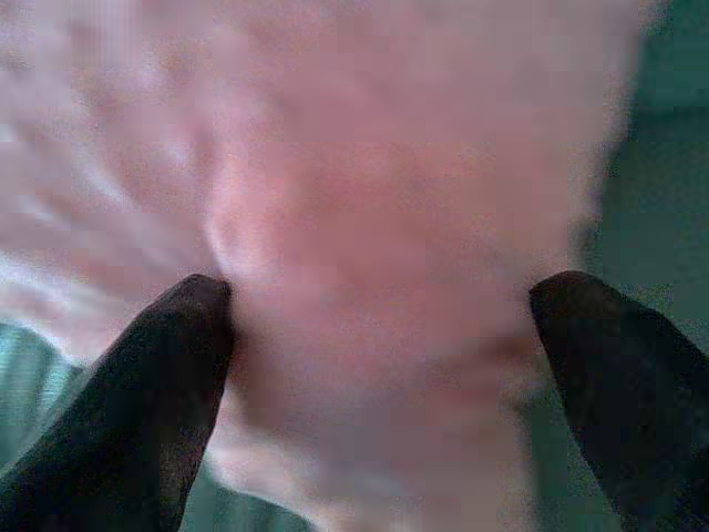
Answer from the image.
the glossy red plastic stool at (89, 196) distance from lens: No glossy red plastic stool in this image.
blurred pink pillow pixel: (377, 223)
